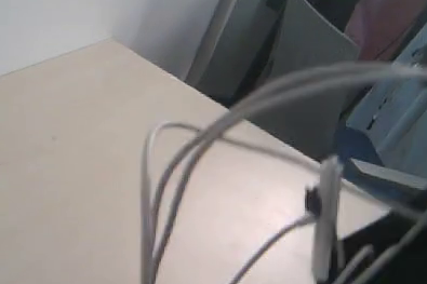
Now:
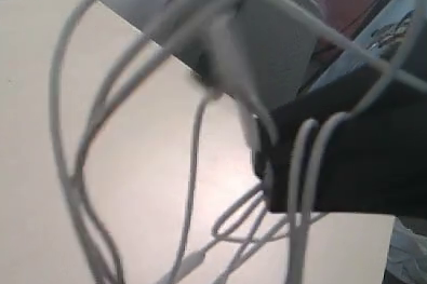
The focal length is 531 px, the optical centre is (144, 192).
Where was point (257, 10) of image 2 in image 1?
[290, 45]
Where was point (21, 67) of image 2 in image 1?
[64, 124]
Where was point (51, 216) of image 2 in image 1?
[99, 267]
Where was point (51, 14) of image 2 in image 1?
[90, 70]
